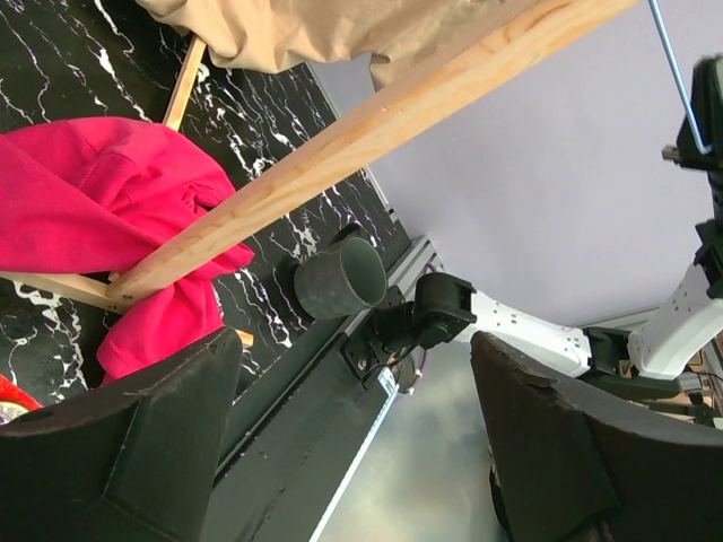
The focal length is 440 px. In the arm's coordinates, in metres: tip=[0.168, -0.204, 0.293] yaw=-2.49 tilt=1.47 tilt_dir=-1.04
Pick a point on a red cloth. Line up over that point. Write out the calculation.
Red cloth: pixel (98, 191)
Going straight down, the gripper lands at: (47, 434)
Error right in the image ≈ -0.044 m, after correcting for the viewing angle (in raw pixels, the point is right of the landing spot)
Error up in the image ≈ 0.155 m
Image right, in the arm's axes = (cos(yaw), sin(yaw)) = (cos(-2.49), sin(-2.49)) = (-0.795, -0.606)
Image up, in the arm's axes = (-sin(yaw), cos(yaw)) = (0.606, -0.795)
Move = error right · image right + error up · image up = -0.044 · (-0.795, -0.606) + 0.155 · (0.606, -0.795) = (0.129, -0.097) m
Target = tip + move = (0.168, -0.204) + (0.129, -0.097) = (0.297, -0.301) m
Distance to move = √(0.129² + (-0.097)²) = 0.161 m
Already lined up (within 0.02 m)? 0.161 ≥ 0.02, so no
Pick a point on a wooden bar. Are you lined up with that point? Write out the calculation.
Wooden bar: pixel (525, 31)
Going straight down, the gripper lands at: (47, 434)
Error right in the image ≈ 0.003 m
Error up in the image ≈ 0.101 m
Image right, in the arm's axes = (cos(yaw), sin(yaw)) = (cos(-2.49), sin(-2.49)) = (-0.795, -0.606)
Image up, in the arm's axes = (-sin(yaw), cos(yaw)) = (0.606, -0.795)
Move = error right · image right + error up · image up = 0.003 · (-0.795, -0.606) + 0.101 · (0.606, -0.795) = (0.059, -0.082) m
Target = tip + move = (0.168, -0.204) + (0.059, -0.082) = (0.227, -0.286) m
Distance to move = √(0.059² + (-0.082)²) = 0.101 m
Lined up (within 0.02 m)? 0.101 ≥ 0.02, so no
